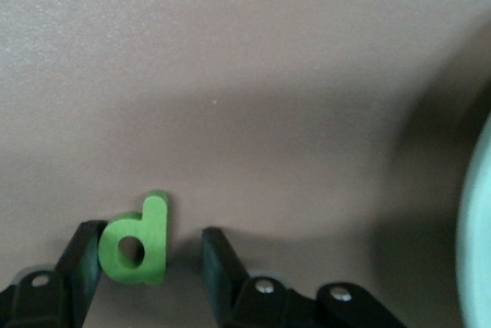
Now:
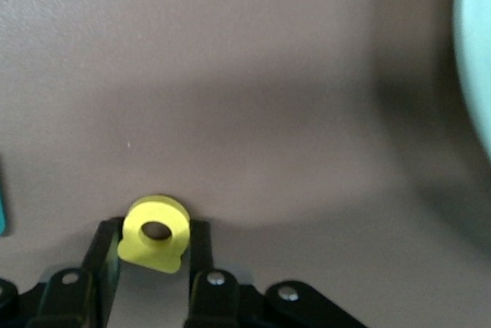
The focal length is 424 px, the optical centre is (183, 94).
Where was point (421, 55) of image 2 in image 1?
[428, 261]
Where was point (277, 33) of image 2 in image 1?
[282, 231]
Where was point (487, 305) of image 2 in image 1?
out of view
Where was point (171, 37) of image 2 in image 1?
[177, 229]
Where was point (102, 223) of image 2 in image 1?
on the gripper
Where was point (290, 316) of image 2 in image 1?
on the gripper
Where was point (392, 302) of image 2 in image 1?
out of view
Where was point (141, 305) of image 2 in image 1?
out of view
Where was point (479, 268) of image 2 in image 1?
out of view
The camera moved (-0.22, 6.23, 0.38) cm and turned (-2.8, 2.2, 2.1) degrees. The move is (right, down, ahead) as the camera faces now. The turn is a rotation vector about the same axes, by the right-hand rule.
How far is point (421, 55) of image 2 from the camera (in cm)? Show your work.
Same point in image 1: (428, 261)
Lens distortion: small
With the camera's turn undone = (428, 261) rotated by (2.8, -2.2, -2.1) degrees = (408, 226)
Shift in y = 226 - 55 = 171 px
Pixels from centre = 226 - 94 = 132 px
Depth = (focal length * move down - pixels from centre * move ahead) / shift = (424 * 6.23 - 132 * 0.38) / 171 = (2641.52 - 50.16) / 171 = 2591.36 / 171 = 15.2 cm
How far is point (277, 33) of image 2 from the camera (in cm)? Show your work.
Same point in image 1: (282, 231)
Lens distortion: small
With the camera's turn undone = (282, 231) rotated by (2.8, -2.2, -2.1) degrees = (268, 204)
Shift in y = 204 - 33 = 171 px
Pixels from centre = 204 - 94 = 110 px
Depth = (focal length * move down - pixels from centre * move ahead) / shift = (424 * 6.23 - 110 * 0.38) / 171 = (2641.52 - 41.8) / 171 = 2599.72 / 171 = 15.2 cm
